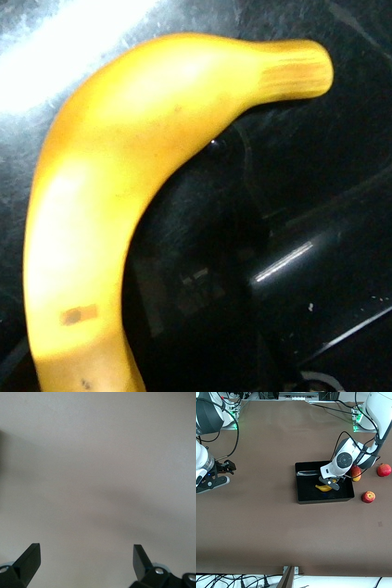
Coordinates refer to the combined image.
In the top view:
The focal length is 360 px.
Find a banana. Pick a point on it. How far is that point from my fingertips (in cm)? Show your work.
Where the fingertips would meet: at (154, 340), depth ≈ 16.4 cm
Banana: at (101, 219), depth ≈ 10.3 cm
Ahead = object depth - fingertip depth = 10.3 - 16.4 = -6.1 cm
Right of the fingertips ≈ -1.1 cm
Down from the fingertips ≈ -5.8 cm
Total distance = √(ahead² + right² + down²) = √((-6.1)² + (-1.1)² + (-5.8)²) = 8.5 cm
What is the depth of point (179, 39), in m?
0.10
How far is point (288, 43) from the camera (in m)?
0.11
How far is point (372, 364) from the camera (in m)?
0.15
